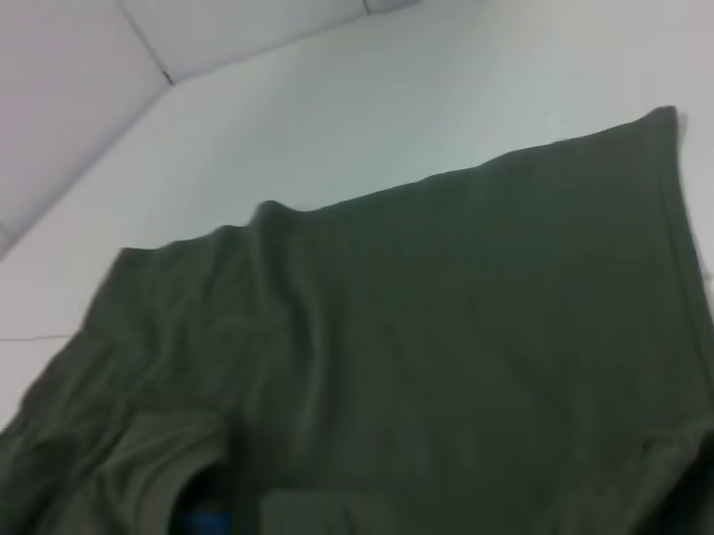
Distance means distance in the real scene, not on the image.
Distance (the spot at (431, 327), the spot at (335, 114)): 39cm.
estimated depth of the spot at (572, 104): 53cm.
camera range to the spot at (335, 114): 73cm.
